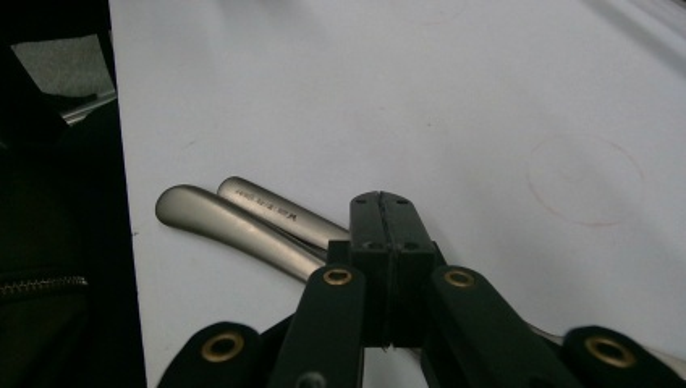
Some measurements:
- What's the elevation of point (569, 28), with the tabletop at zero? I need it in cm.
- about 0.0 cm
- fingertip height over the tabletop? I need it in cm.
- about 1.8 cm
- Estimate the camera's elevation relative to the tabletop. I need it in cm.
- about 12.1 cm
